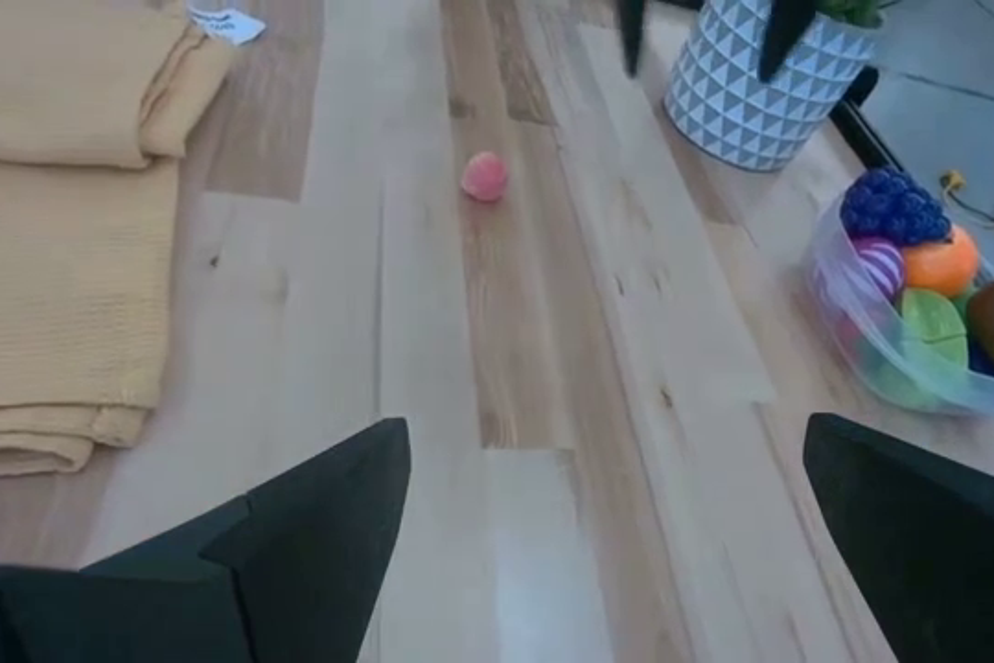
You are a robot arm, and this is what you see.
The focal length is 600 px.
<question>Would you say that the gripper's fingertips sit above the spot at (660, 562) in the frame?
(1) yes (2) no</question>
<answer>1</answer>
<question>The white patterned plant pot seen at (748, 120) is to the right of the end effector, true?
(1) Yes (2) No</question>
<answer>1</answer>
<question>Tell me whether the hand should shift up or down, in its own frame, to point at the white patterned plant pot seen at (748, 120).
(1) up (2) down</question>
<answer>1</answer>
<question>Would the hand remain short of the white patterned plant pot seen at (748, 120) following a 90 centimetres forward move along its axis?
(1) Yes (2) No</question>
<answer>2</answer>
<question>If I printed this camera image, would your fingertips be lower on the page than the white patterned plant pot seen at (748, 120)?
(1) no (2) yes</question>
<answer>2</answer>
